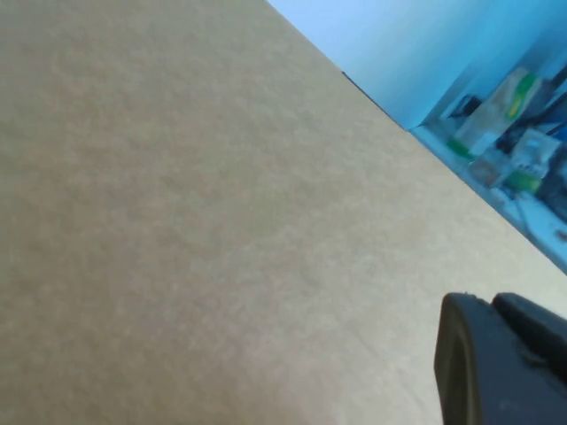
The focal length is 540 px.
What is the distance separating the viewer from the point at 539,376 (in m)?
0.087

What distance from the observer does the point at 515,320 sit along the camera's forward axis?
0.341 ft

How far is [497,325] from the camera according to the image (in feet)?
0.332

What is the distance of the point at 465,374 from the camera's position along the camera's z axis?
0.098 meters

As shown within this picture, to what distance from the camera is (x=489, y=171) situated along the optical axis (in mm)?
1262

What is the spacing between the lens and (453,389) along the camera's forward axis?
0.354 feet

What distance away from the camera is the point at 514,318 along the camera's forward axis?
104mm

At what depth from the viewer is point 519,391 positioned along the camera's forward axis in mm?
82

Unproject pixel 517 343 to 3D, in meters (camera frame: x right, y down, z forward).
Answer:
(0.041, 0.022, 0.096)

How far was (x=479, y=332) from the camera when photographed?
98 millimetres
